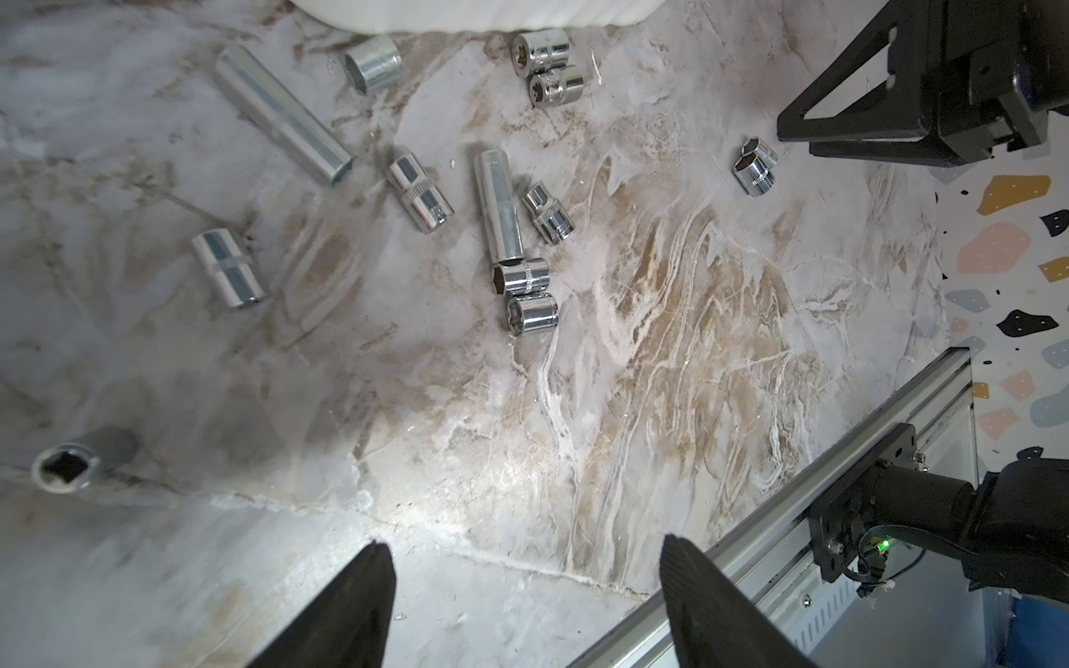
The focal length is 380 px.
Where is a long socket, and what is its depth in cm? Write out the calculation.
Location: (258, 93)
Edge pixels: (266, 132), (297, 100)
Span in the image = √((297 - 266)² + (132 - 100)²) = 45 px
Physical span ≈ 1.6 cm
Depth = focal length × physical span / span in the image = 380 × 1.6 / 45 = 13.5 cm
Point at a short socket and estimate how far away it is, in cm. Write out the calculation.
Location: (540, 49)
Edge pixels: (511, 57), (570, 48)
Span in the image = √((570 - 511)² + (57 - 48)²) = 60 px
Physical span ≈ 3.0 cm
Depth = focal length × physical span / span in the image = 380 × 3.0 / 60 = 19.0 cm
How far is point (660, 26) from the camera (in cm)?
23.7
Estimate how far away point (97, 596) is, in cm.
12.7
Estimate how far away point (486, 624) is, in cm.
19.2
